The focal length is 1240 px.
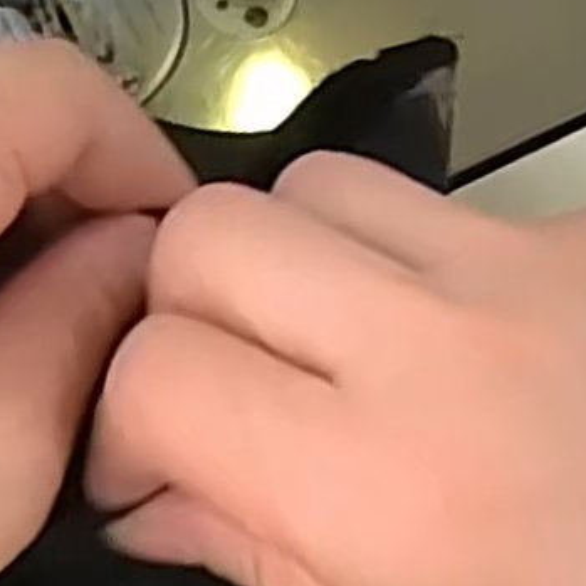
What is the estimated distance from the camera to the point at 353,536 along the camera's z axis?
0.503ft

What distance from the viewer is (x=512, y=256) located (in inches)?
6.74

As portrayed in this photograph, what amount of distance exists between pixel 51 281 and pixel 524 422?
79mm

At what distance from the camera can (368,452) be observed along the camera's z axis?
0.15 m

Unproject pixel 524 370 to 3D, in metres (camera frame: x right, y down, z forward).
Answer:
(0.029, 0.010, 0.156)

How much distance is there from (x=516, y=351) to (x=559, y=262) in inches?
0.72

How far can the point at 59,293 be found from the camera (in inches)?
7.57

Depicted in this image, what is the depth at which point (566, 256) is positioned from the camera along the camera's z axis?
170mm

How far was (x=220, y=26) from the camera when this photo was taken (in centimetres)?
33.8

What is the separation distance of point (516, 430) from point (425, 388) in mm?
13

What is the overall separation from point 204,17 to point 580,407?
0.21 meters

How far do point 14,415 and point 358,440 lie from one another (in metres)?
0.05

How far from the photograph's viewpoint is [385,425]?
0.16 metres

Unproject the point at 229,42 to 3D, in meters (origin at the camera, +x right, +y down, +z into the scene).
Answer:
(-0.017, -0.067, 0.336)

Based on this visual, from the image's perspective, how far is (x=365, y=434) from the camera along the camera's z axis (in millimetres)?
156

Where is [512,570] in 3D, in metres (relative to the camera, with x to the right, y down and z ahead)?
(0.027, 0.034, 0.151)

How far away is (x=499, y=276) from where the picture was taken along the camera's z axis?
0.17m
